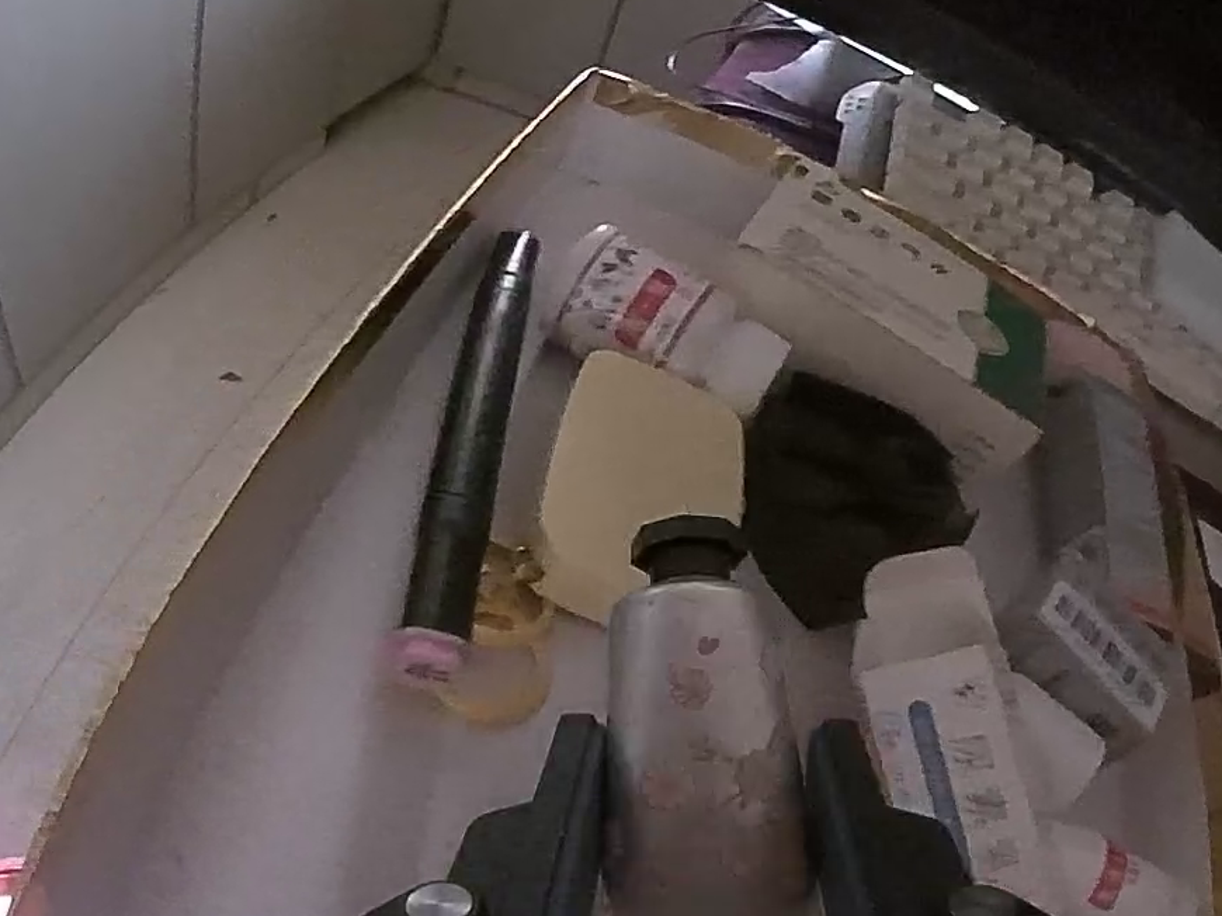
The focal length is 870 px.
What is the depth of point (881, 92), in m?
0.36
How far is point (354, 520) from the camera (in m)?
0.17
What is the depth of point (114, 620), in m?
0.77
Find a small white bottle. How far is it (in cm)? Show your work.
Pixel: (631, 299)
Opposite edges: (561, 270), (767, 391)
Size in pixels = √((767 − 561)² + (391 − 270)²) = 239 px
Physical size ≈ 5.8 cm
Depth = focal length × physical size / size in pixels = 870 × 5.8 / 239 = 21.1 cm
